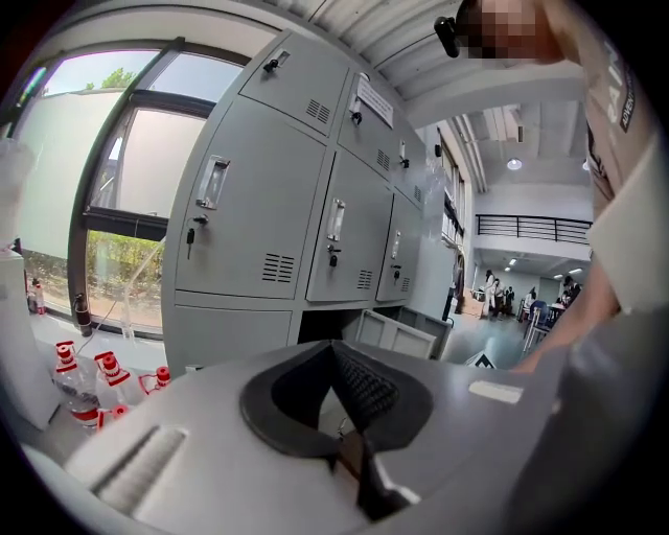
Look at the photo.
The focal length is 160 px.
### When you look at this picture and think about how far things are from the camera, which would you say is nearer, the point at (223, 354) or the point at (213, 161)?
the point at (213, 161)

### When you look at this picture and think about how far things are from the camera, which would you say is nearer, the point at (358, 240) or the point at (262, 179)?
the point at (262, 179)

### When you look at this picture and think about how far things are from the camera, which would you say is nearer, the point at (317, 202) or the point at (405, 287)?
the point at (317, 202)

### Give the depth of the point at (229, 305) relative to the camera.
~289 millimetres

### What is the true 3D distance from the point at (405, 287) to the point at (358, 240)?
~384 millimetres

